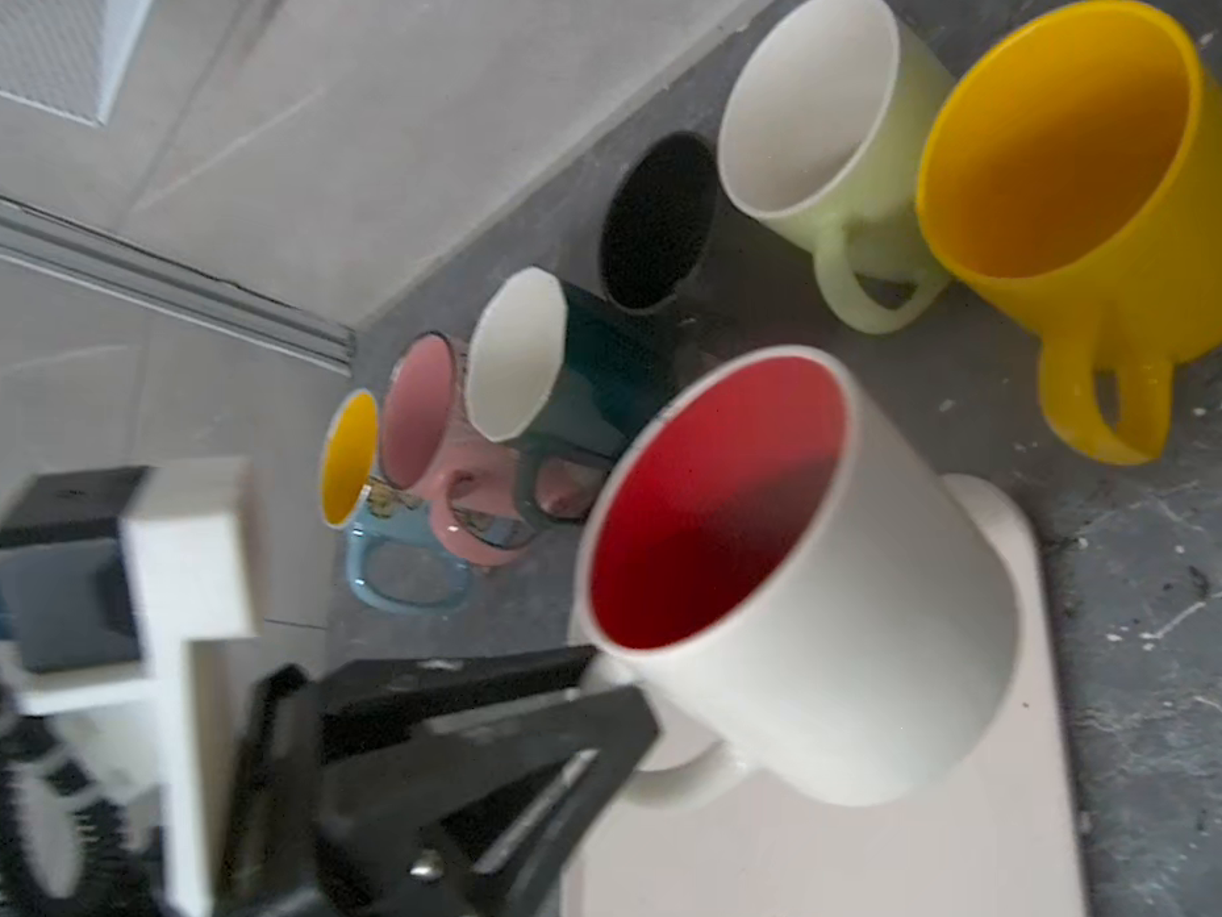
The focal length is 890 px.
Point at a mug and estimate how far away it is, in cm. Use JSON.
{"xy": [813, 592], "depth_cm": 17.9}
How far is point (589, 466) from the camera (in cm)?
45.6
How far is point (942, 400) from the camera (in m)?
0.378
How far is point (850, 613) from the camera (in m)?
0.184
